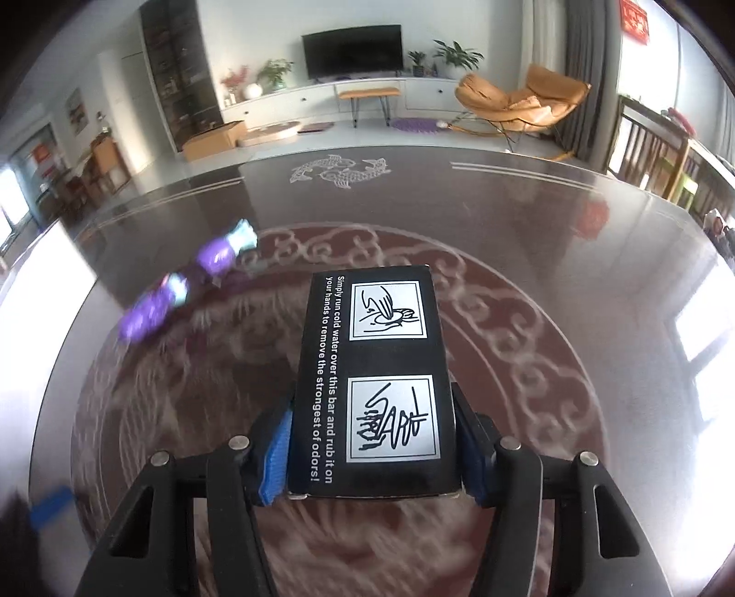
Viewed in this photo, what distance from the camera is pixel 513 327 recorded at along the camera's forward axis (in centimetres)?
14.6

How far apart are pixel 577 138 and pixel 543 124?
701 millimetres

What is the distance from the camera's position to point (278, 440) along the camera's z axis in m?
0.074

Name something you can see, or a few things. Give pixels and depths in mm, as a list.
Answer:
- black box (372, 381): 91 mm

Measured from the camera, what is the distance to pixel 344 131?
1.942 m

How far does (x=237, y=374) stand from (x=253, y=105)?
9.826 ft

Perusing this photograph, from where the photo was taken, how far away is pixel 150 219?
28.5 cm

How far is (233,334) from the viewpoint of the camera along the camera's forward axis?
157mm

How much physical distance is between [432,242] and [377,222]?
47 millimetres

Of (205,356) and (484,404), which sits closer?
(484,404)

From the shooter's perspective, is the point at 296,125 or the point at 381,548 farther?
the point at 296,125

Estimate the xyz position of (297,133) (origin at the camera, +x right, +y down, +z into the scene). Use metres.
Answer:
(-0.643, -1.576, 2.050)

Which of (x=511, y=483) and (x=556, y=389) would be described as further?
(x=556, y=389)

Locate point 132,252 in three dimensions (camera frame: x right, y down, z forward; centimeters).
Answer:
(-28.0, -7.3, 23.9)

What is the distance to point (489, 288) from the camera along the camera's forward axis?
164mm

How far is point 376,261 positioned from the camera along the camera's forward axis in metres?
0.184

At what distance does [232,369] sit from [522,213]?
0.252 m

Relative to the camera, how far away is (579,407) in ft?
0.369
